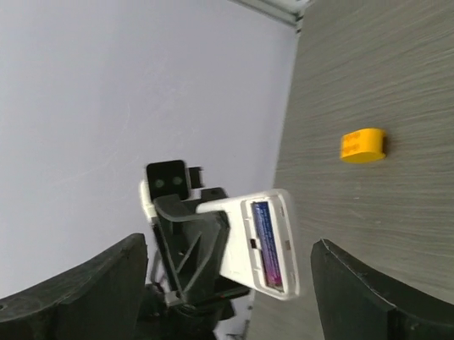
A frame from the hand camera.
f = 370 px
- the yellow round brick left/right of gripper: right
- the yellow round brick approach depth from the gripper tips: 278 mm
